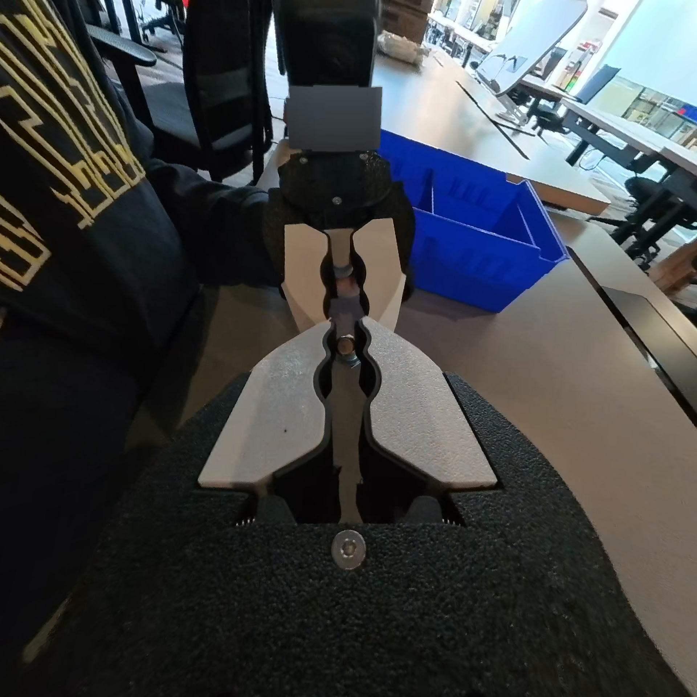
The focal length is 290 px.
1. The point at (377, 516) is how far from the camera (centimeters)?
21.0cm
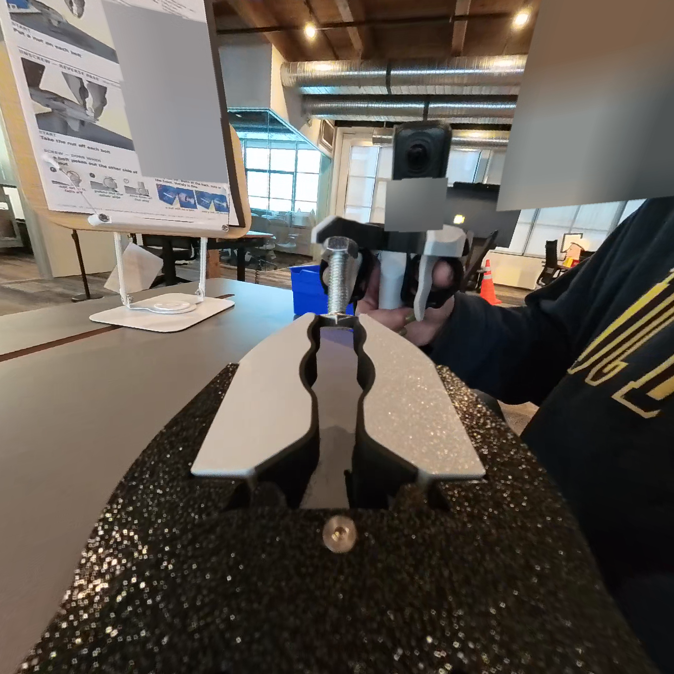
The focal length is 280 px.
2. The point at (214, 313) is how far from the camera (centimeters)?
57.3cm
